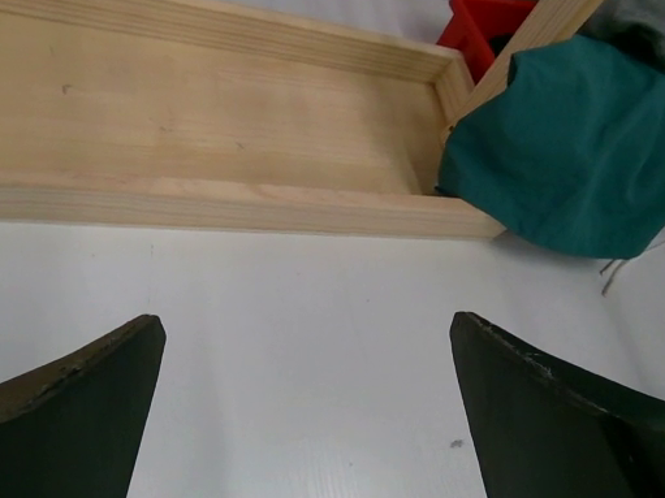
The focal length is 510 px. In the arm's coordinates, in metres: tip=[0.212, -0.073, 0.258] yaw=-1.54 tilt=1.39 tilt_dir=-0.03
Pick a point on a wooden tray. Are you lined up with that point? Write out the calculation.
Wooden tray: pixel (89, 99)
Spot straight below the gripper: (191, 451)
Error right in the image ≈ -0.124 m
Error up in the image ≈ 0.299 m
Image right, in the arm's axes = (cos(yaw), sin(yaw)) = (cos(-1.54), sin(-1.54)) = (0.031, -1.000)
Image up, in the arm's axes = (-sin(yaw), cos(yaw)) = (1.000, 0.031)
Move = error right * image right + error up * image up = -0.124 * (0.031, -1.000) + 0.299 * (1.000, 0.031) = (0.295, 0.133) m
Goal = tip + move = (0.212, -0.073) + (0.295, 0.133) = (0.507, 0.060) m
Length of the move = sqrt(0.295^2 + 0.133^2) = 0.324 m
Lined up (within 0.02 m)? 0.324 >= 0.02, so no
